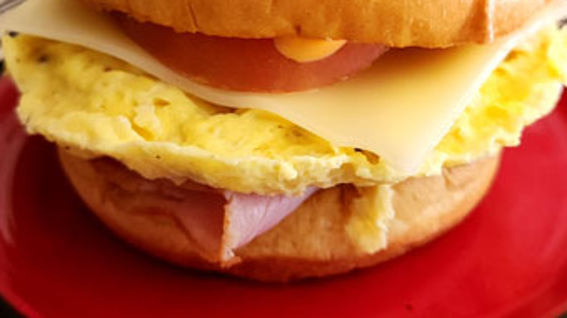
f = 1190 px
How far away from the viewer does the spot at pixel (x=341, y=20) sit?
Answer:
23 centimetres
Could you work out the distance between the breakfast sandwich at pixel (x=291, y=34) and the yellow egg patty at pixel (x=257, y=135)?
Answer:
2 centimetres
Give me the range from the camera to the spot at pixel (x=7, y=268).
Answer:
25 centimetres
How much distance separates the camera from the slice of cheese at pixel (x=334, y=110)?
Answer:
24 centimetres
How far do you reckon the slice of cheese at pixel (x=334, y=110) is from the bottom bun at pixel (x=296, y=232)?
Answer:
3 centimetres
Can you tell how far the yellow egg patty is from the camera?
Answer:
24 centimetres
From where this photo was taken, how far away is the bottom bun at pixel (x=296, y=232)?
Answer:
25 centimetres
